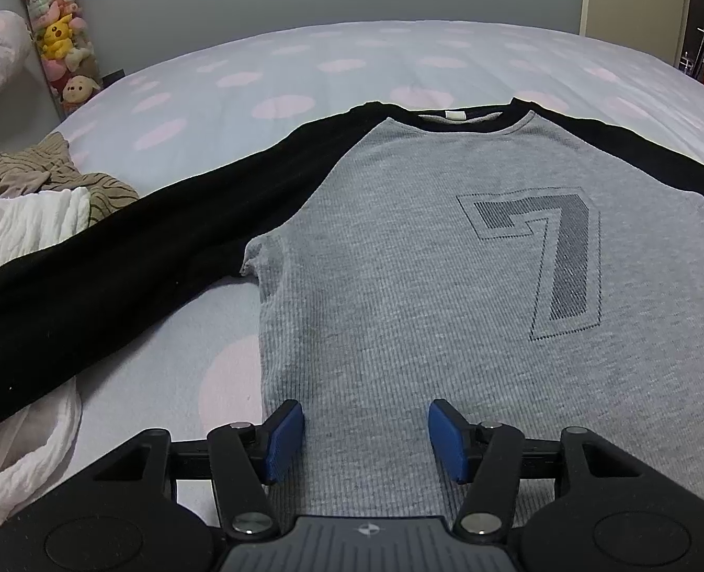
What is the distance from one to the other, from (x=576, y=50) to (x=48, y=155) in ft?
3.100

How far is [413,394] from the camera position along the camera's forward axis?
157 mm

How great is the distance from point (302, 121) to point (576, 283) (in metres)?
0.281

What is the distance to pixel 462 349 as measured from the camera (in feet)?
0.554

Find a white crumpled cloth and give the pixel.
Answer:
(12, 228)

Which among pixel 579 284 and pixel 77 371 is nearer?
pixel 77 371

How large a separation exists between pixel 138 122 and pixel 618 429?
58.2 centimetres

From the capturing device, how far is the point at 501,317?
0.586ft

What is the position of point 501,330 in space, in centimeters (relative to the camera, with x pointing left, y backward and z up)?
(-6.9, -17.3, -2.0)

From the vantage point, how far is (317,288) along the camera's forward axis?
202 mm

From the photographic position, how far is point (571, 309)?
0.177m

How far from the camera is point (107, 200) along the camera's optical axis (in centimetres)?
24.4

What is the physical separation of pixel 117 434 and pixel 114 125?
0.495 meters

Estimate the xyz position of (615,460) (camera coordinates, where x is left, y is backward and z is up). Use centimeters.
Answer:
(-6.2, -7.1, -4.0)

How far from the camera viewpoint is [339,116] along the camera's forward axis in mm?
315

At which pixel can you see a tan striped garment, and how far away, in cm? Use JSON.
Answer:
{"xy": [52, 175], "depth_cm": 31.0}

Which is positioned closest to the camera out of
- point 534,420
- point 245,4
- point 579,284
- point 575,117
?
point 534,420

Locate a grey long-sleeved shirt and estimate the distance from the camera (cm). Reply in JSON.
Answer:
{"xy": [444, 280], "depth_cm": 19.9}

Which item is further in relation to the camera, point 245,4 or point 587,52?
point 245,4

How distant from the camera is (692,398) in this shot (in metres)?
0.134
